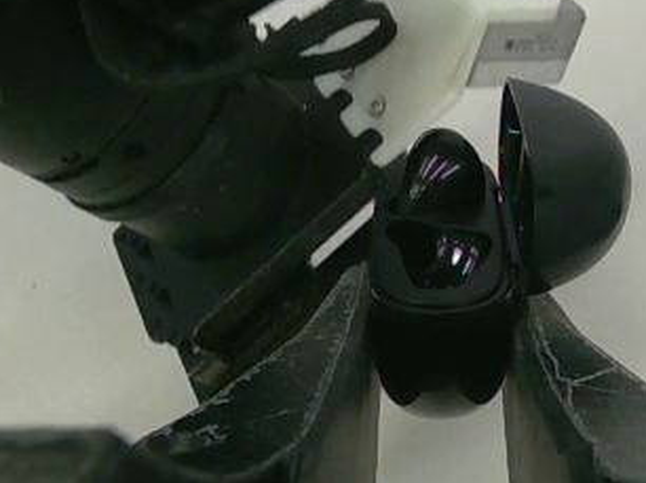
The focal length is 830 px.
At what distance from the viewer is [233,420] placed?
3.36 inches

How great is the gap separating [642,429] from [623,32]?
1.461 ft

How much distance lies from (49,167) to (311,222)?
0.217 feet

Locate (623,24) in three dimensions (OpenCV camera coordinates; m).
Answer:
(0.183, -0.133, 0.476)

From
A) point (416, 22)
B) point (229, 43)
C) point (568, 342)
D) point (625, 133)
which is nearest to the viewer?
point (568, 342)

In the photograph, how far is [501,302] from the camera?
0.402 ft

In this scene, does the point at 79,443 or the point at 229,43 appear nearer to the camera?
the point at 79,443

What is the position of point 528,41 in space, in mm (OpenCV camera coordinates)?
(56, -55, 219)

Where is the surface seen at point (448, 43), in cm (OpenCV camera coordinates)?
(3.3, -5.2, 21.0)

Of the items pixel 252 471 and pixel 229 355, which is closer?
pixel 252 471

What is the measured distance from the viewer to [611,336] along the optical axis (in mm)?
340

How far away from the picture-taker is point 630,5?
488 millimetres

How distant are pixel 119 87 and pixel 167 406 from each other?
0.598 ft

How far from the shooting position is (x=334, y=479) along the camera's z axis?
85 mm

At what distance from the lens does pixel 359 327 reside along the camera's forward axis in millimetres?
116

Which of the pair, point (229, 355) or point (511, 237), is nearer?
point (511, 237)

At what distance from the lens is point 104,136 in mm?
190

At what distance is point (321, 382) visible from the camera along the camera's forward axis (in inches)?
3.71

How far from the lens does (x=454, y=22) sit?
20.9 cm

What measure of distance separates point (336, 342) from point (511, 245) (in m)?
0.04

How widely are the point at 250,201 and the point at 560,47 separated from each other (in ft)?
0.32

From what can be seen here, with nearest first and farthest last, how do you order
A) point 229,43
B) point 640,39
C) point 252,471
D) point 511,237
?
1. point 252,471
2. point 511,237
3. point 229,43
4. point 640,39

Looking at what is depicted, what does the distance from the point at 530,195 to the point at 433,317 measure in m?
0.02
